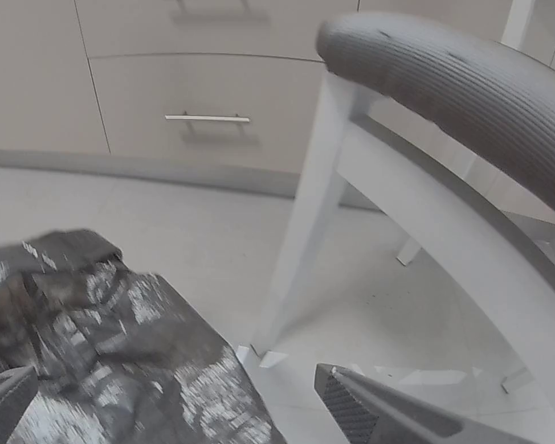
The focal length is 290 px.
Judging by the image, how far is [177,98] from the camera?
1.608 feet

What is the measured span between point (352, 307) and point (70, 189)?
27.78 inches

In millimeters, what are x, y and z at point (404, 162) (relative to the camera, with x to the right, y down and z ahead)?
(71, -31, 164)

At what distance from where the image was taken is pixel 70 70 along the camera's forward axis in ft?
1.391

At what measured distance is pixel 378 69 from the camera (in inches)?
5.29

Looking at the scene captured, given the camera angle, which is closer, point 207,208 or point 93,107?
point 93,107

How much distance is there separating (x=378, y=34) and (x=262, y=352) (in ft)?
1.400

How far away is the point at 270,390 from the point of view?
1.379 ft

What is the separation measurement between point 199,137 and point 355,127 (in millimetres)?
429

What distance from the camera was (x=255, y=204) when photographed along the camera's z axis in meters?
0.693

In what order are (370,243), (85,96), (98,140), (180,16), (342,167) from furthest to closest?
(370,243) > (98,140) > (85,96) > (180,16) > (342,167)

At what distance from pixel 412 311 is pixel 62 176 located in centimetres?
89.4

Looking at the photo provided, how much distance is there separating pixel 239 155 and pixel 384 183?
1.438ft

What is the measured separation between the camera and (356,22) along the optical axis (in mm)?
144

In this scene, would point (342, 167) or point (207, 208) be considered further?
point (207, 208)

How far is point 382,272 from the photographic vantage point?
62.0cm

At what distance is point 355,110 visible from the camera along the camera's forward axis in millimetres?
183

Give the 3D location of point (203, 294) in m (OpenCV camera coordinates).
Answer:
(-0.127, 0.129, 0.506)

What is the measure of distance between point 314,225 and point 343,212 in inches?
19.67

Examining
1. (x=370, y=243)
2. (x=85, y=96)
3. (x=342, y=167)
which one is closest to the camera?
(x=342, y=167)

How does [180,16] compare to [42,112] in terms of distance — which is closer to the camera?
[180,16]

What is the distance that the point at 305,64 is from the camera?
0.458 meters

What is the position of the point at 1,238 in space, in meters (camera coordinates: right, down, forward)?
(-0.623, 0.040, 0.479)
